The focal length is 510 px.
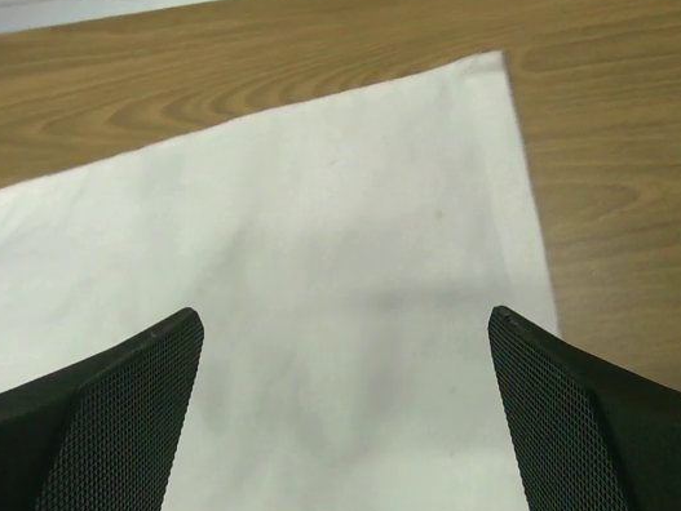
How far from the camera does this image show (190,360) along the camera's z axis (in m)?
0.142

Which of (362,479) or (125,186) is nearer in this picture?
(362,479)

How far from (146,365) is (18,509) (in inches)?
1.67

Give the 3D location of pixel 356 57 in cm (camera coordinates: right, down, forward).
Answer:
(0.9, -10.9, 27.7)

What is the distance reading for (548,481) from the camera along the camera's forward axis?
102mm

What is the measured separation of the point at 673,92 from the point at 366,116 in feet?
0.511

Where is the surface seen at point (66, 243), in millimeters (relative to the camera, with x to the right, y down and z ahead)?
(-162, -7, 306)

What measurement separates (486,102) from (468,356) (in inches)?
5.22

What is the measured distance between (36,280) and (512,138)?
28.5 centimetres

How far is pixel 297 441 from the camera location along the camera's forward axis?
274 millimetres

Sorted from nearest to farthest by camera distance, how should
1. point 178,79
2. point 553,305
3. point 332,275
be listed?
point 553,305 < point 332,275 < point 178,79

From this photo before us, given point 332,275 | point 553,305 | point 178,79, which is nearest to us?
point 553,305

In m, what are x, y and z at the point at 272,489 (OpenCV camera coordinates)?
(-0.037, 0.127, 0.275)

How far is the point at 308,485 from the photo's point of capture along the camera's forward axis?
0.891ft

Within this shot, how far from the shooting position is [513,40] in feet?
0.854

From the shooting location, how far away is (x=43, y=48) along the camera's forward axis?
1.036 ft

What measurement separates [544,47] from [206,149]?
0.192 meters

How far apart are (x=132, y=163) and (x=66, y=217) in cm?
5.2

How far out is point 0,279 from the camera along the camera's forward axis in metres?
0.314

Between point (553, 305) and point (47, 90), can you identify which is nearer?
point (553, 305)

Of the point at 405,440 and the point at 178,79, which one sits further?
the point at 178,79

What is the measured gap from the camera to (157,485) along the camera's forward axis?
120mm

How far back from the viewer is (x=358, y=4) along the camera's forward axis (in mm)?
278
